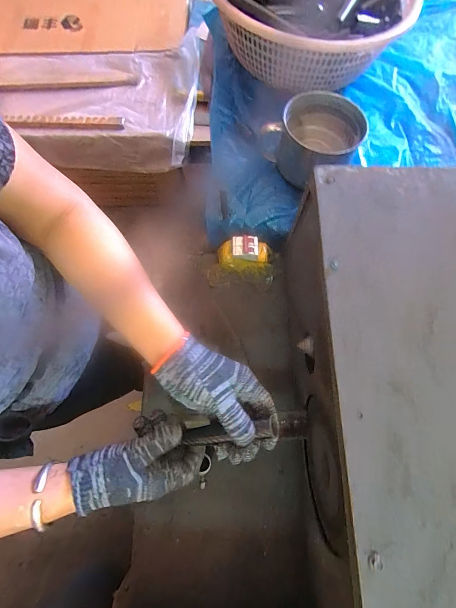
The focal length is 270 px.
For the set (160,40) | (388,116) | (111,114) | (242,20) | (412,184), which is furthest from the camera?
(160,40)

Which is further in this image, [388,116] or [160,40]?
[160,40]

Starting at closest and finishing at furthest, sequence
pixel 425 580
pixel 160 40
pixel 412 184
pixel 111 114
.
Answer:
pixel 425 580 < pixel 412 184 < pixel 111 114 < pixel 160 40

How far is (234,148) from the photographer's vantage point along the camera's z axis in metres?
0.551

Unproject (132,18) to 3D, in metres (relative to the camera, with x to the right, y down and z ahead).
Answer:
(-0.391, -1.215, 1.231)

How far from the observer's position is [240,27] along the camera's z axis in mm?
505

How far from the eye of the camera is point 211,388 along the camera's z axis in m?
0.273

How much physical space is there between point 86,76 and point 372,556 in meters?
1.695

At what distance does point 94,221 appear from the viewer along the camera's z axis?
0.317 metres

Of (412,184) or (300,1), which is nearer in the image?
(412,184)

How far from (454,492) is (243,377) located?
214 millimetres

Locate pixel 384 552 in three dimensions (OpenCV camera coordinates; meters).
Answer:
(0.133, 0.210, 0.212)

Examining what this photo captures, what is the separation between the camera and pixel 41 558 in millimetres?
1089

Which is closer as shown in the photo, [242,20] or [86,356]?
[86,356]

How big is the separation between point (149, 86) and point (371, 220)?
123.5 cm

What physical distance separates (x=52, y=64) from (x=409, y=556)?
1.813 metres

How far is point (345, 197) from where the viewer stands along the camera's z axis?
31.7 cm

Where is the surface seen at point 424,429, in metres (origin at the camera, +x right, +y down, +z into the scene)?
(0.188, 0.120, 0.239)

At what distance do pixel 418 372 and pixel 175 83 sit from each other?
4.407 ft

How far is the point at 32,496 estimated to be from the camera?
0.902ft

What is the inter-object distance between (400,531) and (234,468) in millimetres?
284

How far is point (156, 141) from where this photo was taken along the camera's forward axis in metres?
1.095

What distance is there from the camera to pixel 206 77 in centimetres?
85.0
